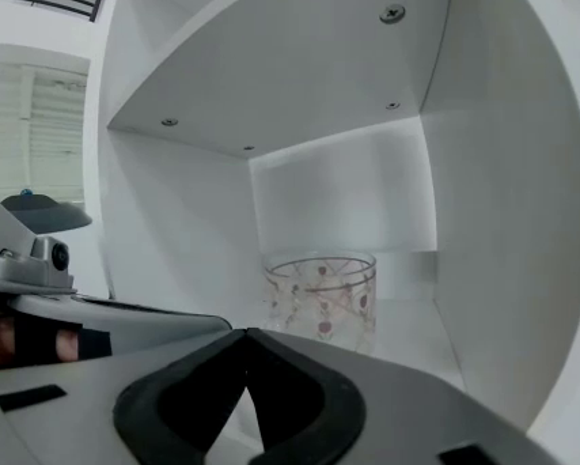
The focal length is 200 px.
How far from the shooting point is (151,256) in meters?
0.17

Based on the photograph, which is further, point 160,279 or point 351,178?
point 351,178

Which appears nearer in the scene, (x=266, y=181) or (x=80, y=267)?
(x=266, y=181)

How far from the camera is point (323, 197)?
1.033 ft

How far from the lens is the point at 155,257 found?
0.17m

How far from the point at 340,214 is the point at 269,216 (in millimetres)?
119

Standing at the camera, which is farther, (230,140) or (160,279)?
(230,140)

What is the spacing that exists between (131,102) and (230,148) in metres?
0.16

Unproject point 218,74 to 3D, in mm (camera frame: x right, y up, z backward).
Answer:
(-44, 108, -112)

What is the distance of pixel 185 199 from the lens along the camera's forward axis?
0.681 feet

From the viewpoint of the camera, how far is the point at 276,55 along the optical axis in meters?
0.11

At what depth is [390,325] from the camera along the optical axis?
0.706 feet

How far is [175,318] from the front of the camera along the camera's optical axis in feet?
0.27

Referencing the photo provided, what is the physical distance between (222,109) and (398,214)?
25.2 centimetres

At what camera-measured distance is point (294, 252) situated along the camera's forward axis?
0.34 meters

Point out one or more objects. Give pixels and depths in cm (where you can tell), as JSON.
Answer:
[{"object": "shelf", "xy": [338, 203], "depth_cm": 30.7}, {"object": "cup", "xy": [319, 291]}]

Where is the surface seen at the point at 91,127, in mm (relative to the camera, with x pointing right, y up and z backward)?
(-1185, 667, -808)

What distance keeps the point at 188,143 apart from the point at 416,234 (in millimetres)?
315
